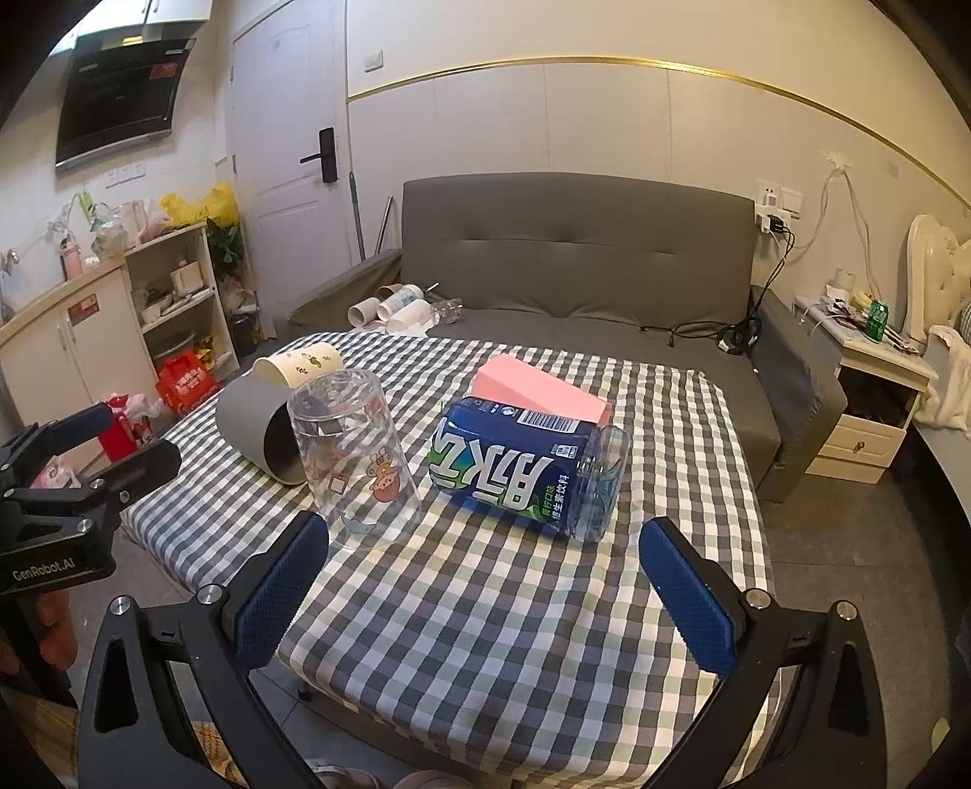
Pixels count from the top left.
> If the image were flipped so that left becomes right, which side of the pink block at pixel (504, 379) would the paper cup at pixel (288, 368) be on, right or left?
right
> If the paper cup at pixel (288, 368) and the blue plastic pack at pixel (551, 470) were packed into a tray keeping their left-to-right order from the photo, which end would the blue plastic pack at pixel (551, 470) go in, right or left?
right
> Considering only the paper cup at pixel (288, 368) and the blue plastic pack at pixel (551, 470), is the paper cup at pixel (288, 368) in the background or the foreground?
the background
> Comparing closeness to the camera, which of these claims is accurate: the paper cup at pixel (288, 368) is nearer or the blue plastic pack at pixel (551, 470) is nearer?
the blue plastic pack is nearer
